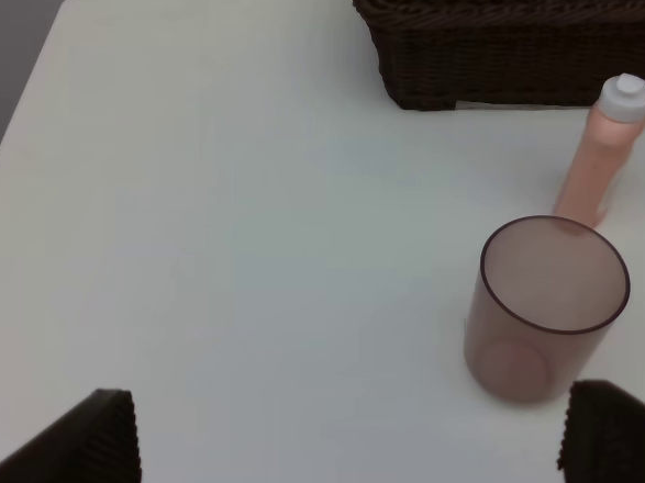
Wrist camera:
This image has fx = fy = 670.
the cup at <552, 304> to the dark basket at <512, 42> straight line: 20.2 centimeters
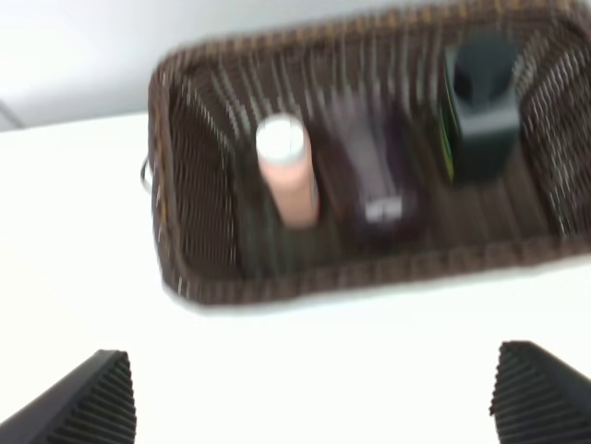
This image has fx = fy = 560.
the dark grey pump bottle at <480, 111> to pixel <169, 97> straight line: 20.5 centimeters
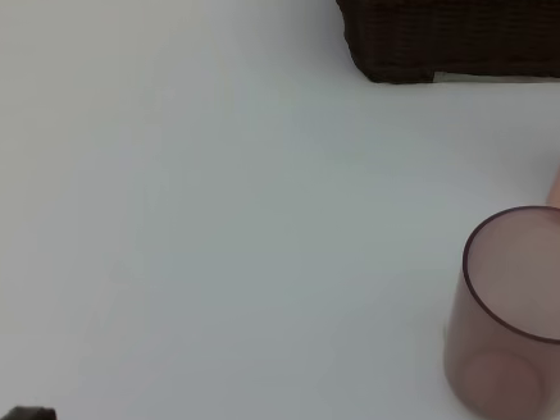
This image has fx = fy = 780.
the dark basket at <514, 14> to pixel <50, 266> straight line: 32.2 centimeters
